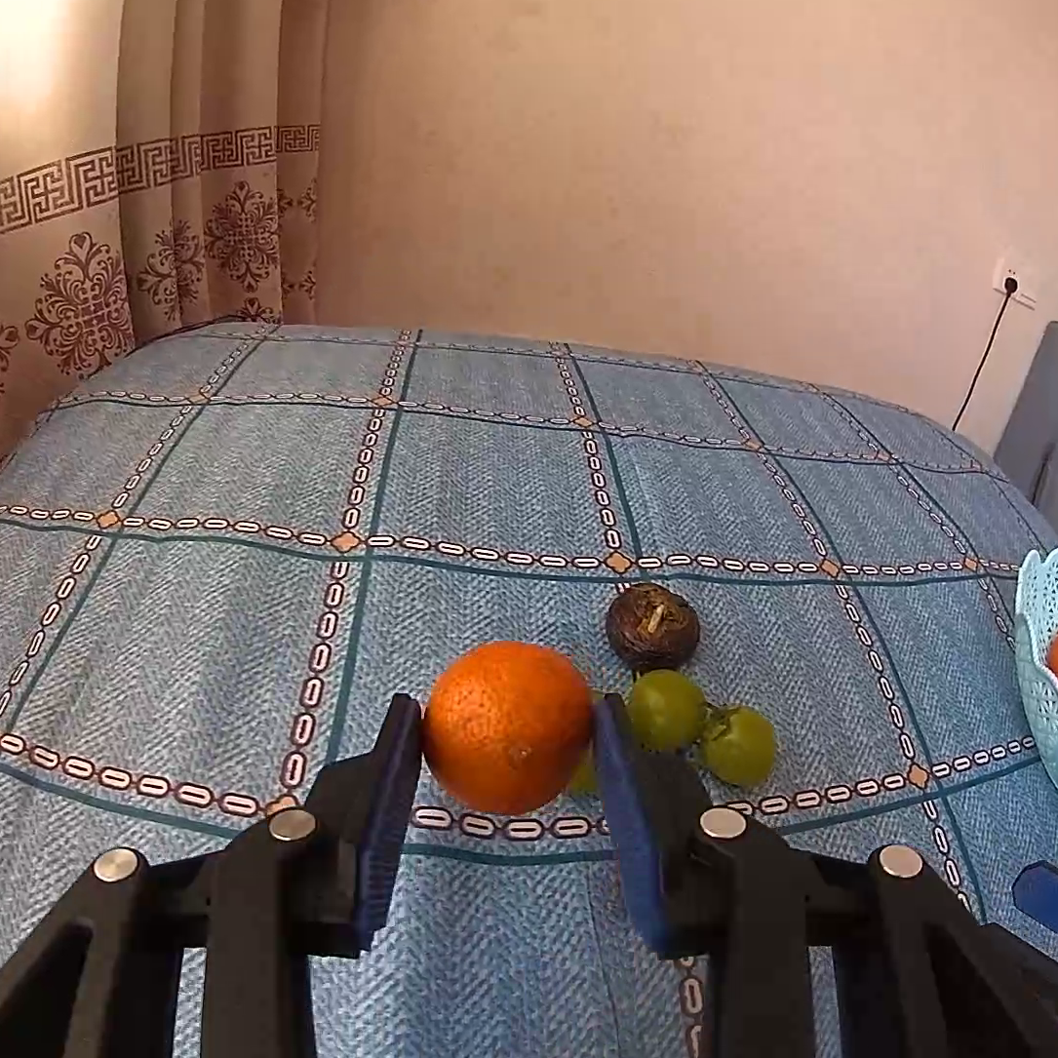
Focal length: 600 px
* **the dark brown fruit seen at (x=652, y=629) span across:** 4cm
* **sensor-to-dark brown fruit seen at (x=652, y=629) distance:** 23cm
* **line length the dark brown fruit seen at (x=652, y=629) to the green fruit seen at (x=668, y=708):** 4cm
